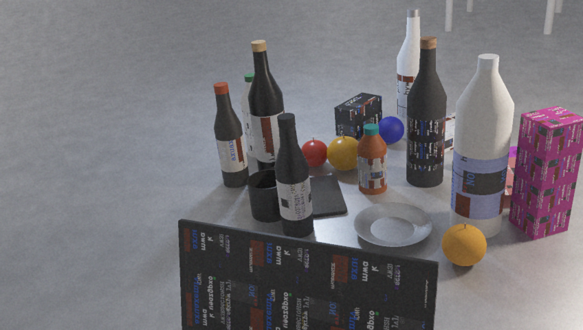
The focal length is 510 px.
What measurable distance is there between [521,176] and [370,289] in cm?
43.9

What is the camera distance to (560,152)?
79.8 centimetres

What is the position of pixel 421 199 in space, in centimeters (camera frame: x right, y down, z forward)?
(25.9, 6.9, 101.4)

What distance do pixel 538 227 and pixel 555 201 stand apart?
0.167ft

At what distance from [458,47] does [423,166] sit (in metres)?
1.058

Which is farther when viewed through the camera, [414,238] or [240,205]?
[240,205]

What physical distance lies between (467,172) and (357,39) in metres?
1.443

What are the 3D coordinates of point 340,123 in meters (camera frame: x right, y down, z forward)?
(0.125, -0.106, 1.296)

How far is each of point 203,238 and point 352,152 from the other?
53.9 cm

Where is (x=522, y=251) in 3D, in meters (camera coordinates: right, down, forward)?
(0.383, 0.143, 0.845)

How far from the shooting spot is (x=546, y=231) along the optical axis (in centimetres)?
86.6

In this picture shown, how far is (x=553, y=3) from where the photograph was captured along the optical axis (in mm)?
1906

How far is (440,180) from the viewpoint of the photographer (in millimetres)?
1055

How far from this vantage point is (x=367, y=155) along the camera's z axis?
1.007m

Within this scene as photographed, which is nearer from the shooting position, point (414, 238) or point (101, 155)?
point (414, 238)

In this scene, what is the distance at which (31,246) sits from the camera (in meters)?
1.002

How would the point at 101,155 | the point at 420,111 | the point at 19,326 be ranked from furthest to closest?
1. the point at 101,155
2. the point at 420,111
3. the point at 19,326

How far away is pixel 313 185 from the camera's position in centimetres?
108.8

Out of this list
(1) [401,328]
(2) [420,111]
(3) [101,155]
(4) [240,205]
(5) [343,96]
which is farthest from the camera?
(5) [343,96]

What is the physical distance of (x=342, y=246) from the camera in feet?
1.882

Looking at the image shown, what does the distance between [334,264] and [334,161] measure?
1.837ft

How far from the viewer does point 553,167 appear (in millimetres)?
807

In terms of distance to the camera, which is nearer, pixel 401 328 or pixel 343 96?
pixel 401 328
